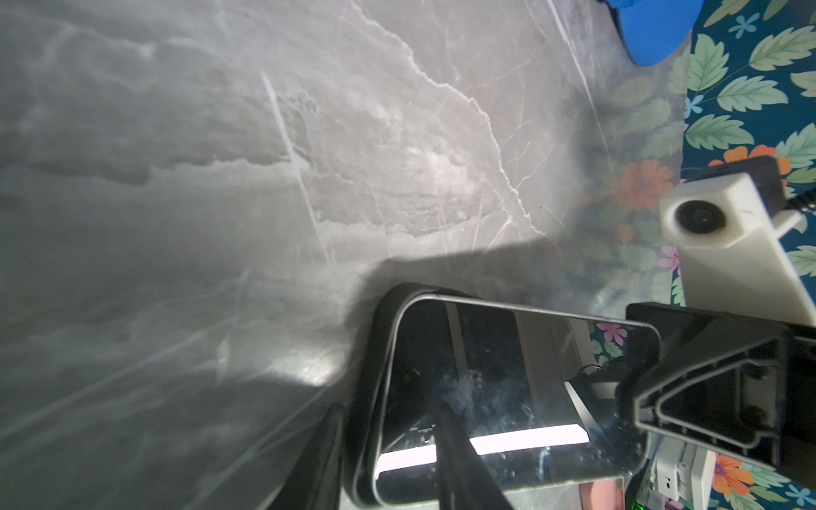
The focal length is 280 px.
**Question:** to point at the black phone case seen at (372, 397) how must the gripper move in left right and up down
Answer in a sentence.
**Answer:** 0.006 metres to the left and 0.006 metres up should do it.

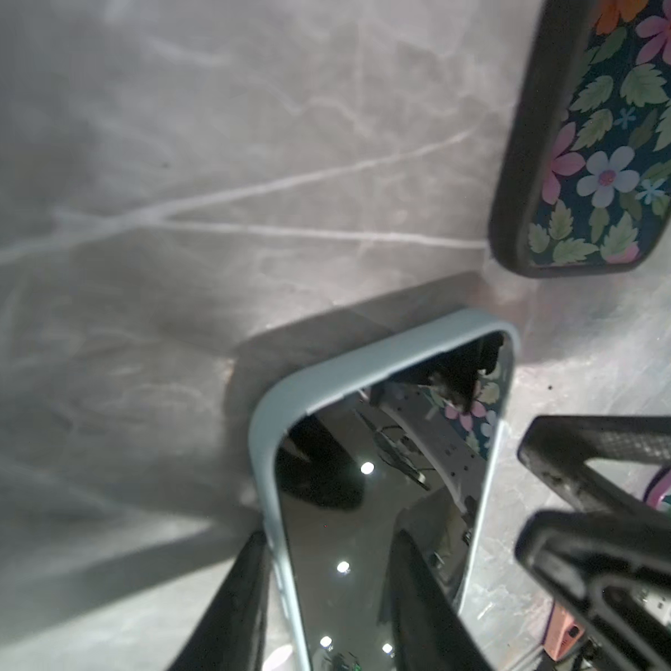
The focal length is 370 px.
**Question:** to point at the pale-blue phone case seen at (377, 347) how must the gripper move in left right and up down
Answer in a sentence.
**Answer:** 0.011 metres to the right and 0.047 metres up should do it.

